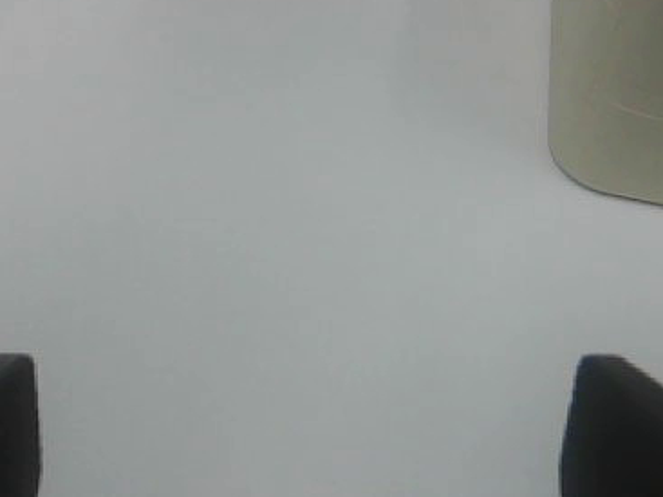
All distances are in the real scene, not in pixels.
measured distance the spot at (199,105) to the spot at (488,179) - 15.6 centimetres
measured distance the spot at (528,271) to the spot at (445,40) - 16.2 centimetres
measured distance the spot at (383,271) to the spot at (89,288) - 13.4 centimetres
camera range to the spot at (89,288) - 40.1 centimetres
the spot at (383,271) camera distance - 42.5 centimetres
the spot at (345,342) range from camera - 40.0 centimetres
